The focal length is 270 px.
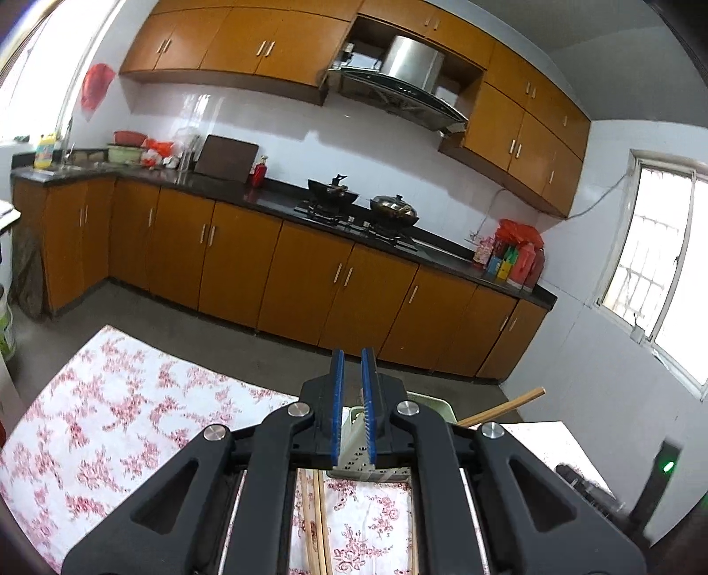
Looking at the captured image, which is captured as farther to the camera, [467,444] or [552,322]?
[552,322]

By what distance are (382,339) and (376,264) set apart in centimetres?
46.3

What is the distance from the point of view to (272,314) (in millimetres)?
1472

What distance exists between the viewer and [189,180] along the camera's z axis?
4.218 feet

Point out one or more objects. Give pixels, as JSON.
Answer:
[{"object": "holder", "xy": [398, 405]}, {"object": "green light", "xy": [668, 466]}]

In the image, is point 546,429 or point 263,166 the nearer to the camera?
point 546,429

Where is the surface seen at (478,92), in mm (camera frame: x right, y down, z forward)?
(789, -1233, 1263)

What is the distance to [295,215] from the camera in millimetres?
1295

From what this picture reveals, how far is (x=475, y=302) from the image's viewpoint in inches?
61.24

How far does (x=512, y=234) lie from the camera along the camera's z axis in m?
1.808

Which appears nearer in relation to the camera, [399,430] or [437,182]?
[399,430]

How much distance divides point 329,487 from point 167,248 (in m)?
1.471

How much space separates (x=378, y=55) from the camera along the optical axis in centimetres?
141.1

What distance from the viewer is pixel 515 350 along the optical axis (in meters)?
1.746

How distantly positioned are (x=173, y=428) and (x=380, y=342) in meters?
1.398

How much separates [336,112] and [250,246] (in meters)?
1.088

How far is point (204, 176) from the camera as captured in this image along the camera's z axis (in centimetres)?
151.9

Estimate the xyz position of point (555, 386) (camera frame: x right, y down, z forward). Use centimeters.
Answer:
(137.9, 67.5, 139.1)
